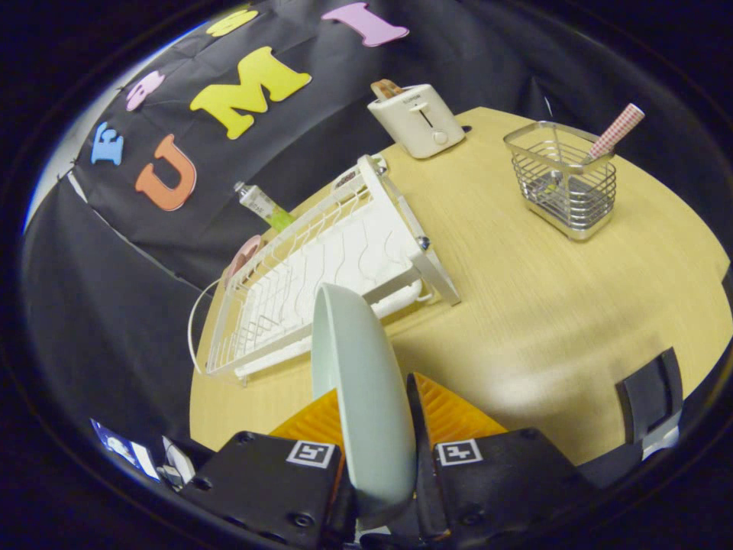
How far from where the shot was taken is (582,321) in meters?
0.126

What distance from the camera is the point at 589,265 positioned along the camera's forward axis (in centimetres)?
14.7

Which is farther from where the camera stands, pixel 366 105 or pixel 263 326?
pixel 366 105

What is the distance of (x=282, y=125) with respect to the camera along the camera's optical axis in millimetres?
605

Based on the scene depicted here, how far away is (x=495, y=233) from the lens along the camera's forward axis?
239mm

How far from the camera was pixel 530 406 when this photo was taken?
0.114 metres

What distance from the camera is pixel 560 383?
4.36 inches

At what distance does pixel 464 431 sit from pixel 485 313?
5.31 inches

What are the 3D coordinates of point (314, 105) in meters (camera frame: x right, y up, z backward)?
(-0.178, 0.596, -0.565)

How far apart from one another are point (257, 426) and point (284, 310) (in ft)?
0.761

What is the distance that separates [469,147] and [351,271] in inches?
15.19

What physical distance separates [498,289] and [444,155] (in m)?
0.397

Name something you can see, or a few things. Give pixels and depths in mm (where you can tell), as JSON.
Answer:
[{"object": "wooden table", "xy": [550, 305], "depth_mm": 153}, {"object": "small bottle", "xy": [264, 205], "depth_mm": 561}, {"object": "metal wire basket", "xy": [566, 179]}, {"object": "pale green plate", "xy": [359, 367]}, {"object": "black bracket", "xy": [650, 397]}, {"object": "cream toaster", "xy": [418, 118], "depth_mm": 353}]

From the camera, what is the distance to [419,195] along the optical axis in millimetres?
385

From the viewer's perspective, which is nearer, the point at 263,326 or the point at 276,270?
the point at 263,326

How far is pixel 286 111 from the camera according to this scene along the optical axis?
566 millimetres

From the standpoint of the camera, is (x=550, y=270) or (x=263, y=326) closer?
(x=550, y=270)

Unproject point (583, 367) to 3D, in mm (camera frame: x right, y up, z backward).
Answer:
(147, -72, -105)
